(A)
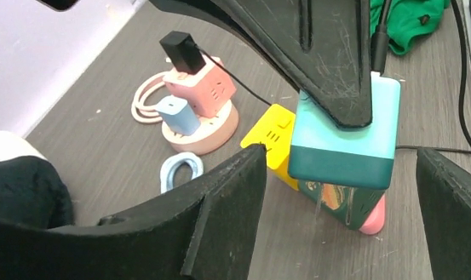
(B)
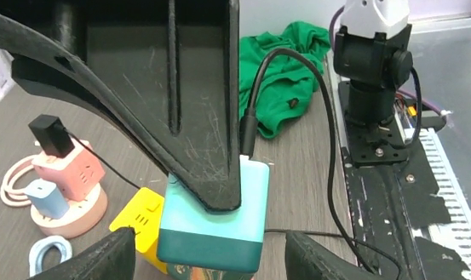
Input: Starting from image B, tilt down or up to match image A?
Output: down
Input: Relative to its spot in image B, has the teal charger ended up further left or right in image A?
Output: right
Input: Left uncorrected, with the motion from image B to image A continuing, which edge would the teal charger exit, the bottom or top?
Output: top
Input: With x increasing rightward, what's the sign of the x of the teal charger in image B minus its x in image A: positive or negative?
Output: negative
